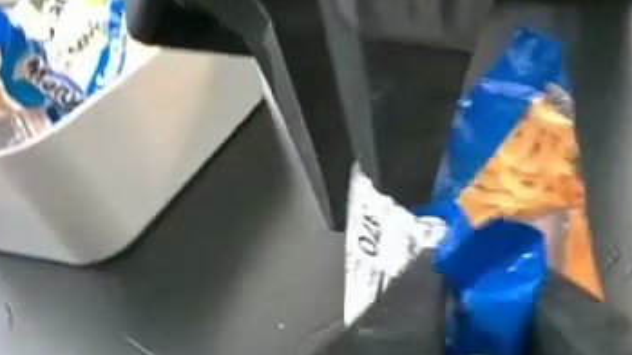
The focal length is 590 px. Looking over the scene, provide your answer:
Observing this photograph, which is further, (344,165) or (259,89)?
(259,89)

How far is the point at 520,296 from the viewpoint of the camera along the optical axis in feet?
0.266

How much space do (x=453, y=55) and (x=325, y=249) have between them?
189 millimetres

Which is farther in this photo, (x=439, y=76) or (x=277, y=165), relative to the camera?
(x=277, y=165)

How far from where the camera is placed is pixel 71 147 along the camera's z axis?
0.981 feet

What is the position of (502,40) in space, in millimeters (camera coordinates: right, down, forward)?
(132, -97, 400)

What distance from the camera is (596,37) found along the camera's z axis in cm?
37.1

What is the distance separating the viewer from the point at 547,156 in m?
0.104

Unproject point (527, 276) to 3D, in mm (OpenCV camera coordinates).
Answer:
(32, 15, 85)

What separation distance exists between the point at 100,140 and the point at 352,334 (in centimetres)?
26.6

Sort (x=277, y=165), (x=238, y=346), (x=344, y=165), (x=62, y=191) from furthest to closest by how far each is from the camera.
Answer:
(x=277, y=165)
(x=62, y=191)
(x=238, y=346)
(x=344, y=165)

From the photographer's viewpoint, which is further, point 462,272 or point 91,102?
point 91,102

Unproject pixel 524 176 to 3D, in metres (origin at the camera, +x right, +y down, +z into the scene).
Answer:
(0.038, 0.000, 0.104)

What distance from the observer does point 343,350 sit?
6.8 centimetres

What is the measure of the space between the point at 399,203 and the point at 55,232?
24.7 cm

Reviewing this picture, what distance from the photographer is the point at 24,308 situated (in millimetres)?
321

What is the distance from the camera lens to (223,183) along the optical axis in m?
0.360

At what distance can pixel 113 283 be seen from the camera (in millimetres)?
318

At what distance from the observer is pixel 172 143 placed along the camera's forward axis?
356 millimetres

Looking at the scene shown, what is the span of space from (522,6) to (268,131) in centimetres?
21.8

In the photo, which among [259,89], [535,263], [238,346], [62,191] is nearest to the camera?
[535,263]

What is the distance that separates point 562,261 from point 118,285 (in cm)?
26.0
